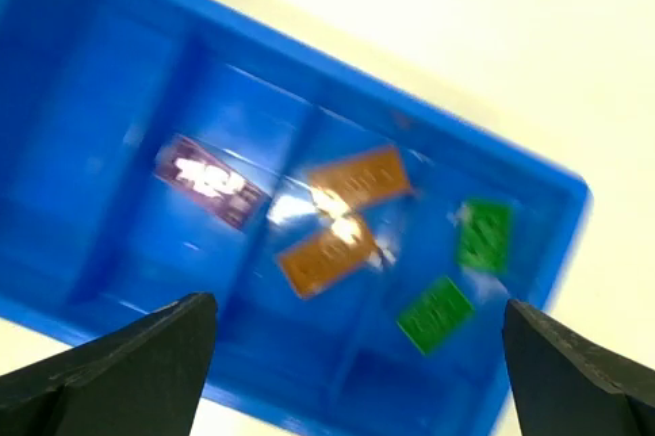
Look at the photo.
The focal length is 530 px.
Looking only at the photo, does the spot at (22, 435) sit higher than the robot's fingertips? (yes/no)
No.
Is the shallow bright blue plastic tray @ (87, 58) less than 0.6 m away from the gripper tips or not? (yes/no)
Yes.
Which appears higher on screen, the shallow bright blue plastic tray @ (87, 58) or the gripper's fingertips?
The shallow bright blue plastic tray @ (87, 58).
